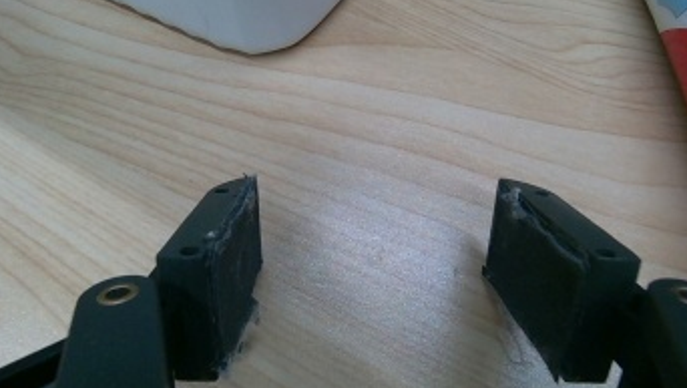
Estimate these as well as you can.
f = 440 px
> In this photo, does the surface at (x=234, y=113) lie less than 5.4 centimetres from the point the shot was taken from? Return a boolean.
false
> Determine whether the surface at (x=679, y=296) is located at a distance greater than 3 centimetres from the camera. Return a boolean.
true
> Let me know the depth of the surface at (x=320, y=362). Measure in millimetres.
around 96 millimetres
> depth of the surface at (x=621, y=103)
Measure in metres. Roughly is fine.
around 0.13 metres
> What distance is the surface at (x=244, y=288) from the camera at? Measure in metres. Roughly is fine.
around 0.08 metres
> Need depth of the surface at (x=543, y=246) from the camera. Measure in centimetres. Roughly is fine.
around 8 centimetres
